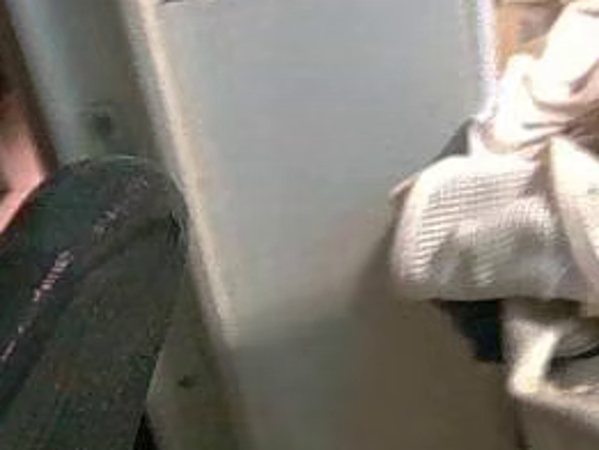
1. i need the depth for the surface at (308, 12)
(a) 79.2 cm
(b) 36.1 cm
b
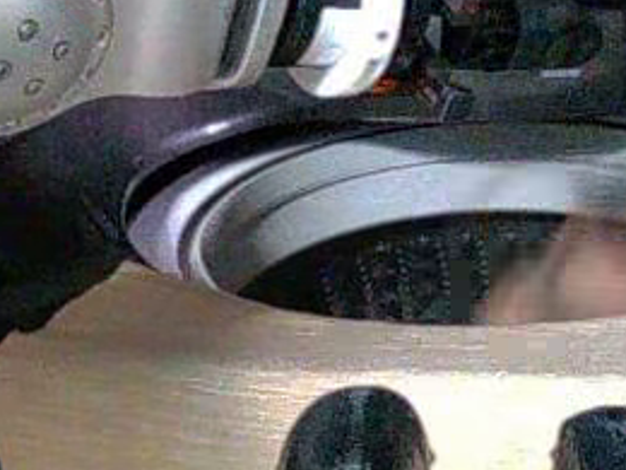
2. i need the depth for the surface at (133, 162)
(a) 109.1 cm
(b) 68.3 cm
b
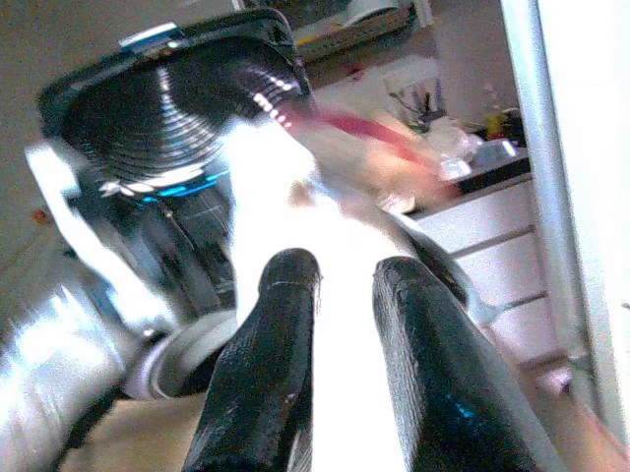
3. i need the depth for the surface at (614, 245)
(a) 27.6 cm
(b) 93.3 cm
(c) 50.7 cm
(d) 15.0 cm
a
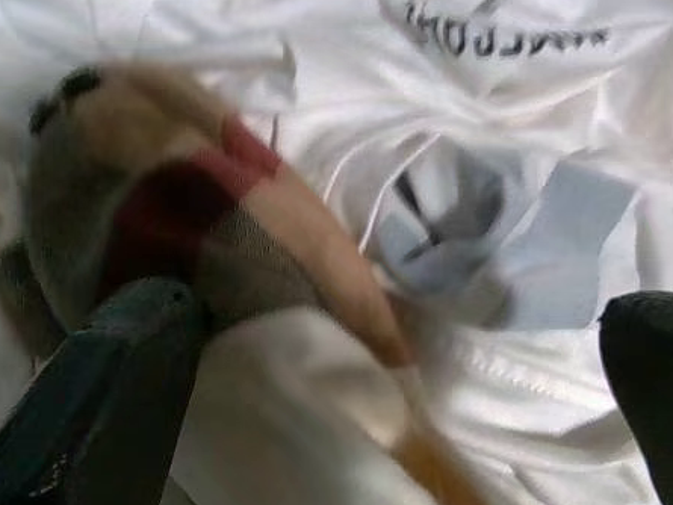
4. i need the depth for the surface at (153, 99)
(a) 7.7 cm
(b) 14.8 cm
b
